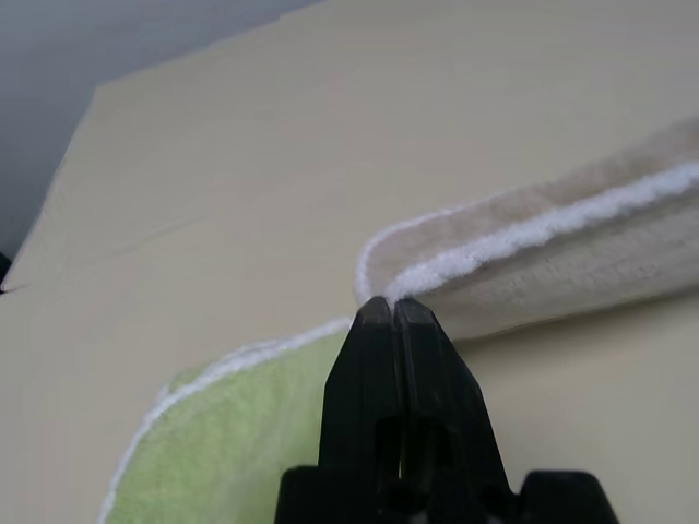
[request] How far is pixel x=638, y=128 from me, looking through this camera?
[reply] Roughly 34.1 cm.
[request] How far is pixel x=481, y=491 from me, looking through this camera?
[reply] Roughly 6.3 cm.
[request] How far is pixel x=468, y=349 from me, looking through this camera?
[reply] Roughly 23.8 cm.
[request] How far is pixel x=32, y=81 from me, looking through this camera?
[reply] Roughly 112.1 cm.
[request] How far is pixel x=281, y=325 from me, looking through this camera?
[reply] Roughly 29.9 cm.
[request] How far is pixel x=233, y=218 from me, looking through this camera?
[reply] Roughly 40.5 cm.
